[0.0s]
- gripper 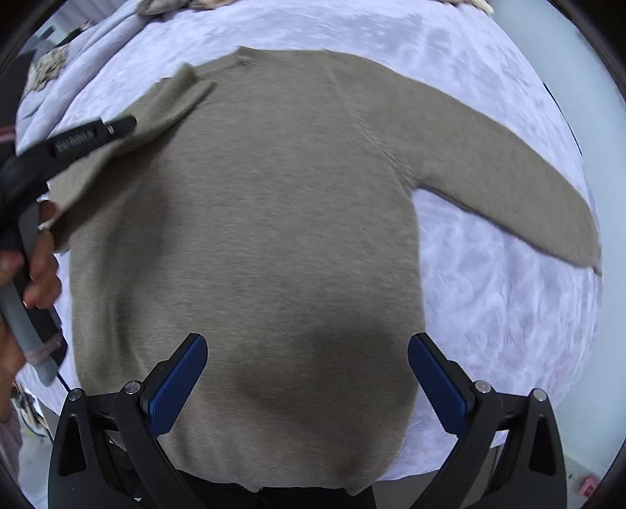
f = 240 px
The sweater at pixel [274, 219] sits twenty centimetres from the camera.
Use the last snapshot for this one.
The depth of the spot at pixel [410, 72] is twenty centimetres.
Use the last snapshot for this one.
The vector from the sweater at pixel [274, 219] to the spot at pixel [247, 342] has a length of ten centimetres.
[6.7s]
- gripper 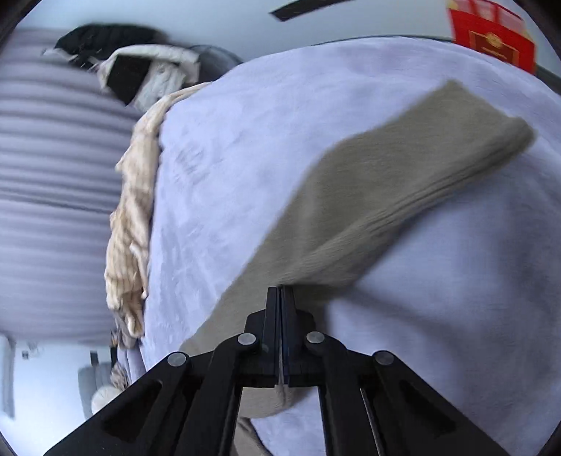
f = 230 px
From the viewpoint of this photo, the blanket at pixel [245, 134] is twenty-five centimetres away.
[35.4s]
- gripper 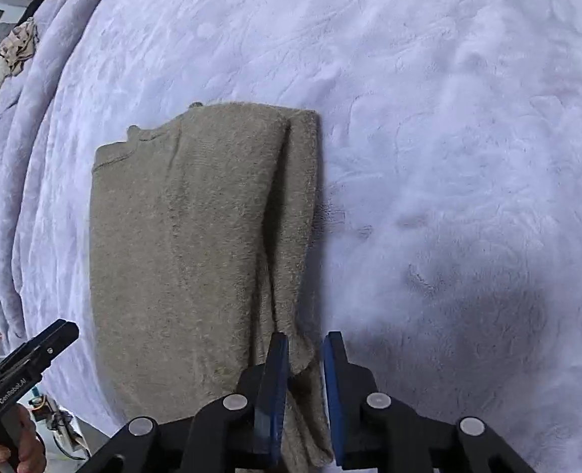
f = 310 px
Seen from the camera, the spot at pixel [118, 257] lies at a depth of twenty-two centimetres.
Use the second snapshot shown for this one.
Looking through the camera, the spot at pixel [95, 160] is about one hundred twenty-two centimetres away.
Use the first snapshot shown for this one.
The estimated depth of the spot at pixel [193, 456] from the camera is eighteen centimetres.
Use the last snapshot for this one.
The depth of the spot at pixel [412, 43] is fourteen centimetres.
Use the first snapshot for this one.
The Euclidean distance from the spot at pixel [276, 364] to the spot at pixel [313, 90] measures twenty-seven centimetres.
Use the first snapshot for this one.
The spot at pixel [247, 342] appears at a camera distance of nineteen centimetres.
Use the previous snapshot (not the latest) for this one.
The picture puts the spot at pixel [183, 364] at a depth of six centimetres.
